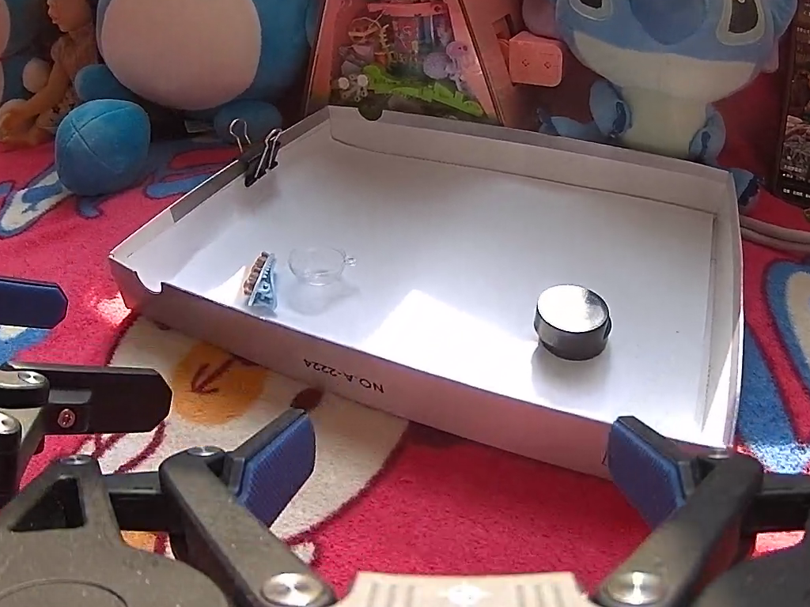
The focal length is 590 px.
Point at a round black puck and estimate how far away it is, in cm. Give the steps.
Position in the image: (573, 320)
Edges: (534, 317), (610, 328)
Size in the image = √((610 - 534)² + (328 - 317)²) = 77 px
Actual size ≈ 3.5 cm
Distance = focal length × actual size / size in the image = 590 × 3.5 / 77 = 26.8 cm
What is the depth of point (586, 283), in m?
0.311
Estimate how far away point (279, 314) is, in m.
0.289
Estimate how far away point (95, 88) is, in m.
0.422
